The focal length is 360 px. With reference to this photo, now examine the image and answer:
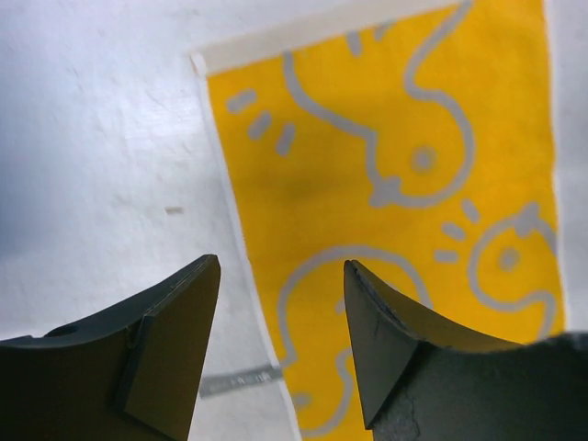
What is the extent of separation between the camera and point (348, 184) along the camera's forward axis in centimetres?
25.5

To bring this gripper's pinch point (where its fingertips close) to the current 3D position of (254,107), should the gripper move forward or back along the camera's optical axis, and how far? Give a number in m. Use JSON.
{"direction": "forward", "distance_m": 0.087}

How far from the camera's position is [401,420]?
7.2cm

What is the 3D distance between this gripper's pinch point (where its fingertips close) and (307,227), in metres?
0.113

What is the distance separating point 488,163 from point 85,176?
0.281m

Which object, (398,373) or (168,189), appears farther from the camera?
(168,189)

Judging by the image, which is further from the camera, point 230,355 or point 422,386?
point 230,355

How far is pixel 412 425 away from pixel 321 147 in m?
0.200

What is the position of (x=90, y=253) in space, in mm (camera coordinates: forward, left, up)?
(248, 139, -20)

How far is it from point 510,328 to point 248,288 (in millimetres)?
222

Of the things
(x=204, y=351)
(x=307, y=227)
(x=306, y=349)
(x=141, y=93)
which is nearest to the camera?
(x=204, y=351)

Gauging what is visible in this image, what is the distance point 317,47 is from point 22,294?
26.3 cm

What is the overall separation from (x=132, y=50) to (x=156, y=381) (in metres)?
0.208

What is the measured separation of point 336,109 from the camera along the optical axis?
0.242 meters

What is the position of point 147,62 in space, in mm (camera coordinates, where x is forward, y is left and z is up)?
(223, 90, 101)

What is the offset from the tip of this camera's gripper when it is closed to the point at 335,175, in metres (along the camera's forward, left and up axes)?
(0.103, -0.035, 0.052)

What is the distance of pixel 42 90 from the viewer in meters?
0.220

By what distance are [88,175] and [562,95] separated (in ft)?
1.097

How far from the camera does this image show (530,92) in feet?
0.831

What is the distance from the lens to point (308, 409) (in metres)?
0.299

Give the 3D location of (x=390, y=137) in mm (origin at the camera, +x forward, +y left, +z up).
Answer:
(251, -68, 61)

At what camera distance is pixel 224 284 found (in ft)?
0.866

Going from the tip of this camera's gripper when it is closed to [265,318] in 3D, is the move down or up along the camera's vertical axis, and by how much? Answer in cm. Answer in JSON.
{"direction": "down", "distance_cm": 5.4}

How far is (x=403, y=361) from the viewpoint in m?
0.069

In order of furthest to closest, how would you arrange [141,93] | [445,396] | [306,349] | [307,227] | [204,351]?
1. [306,349]
2. [307,227]
3. [141,93]
4. [204,351]
5. [445,396]

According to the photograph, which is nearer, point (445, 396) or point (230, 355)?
point (445, 396)

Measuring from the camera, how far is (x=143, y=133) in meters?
0.233
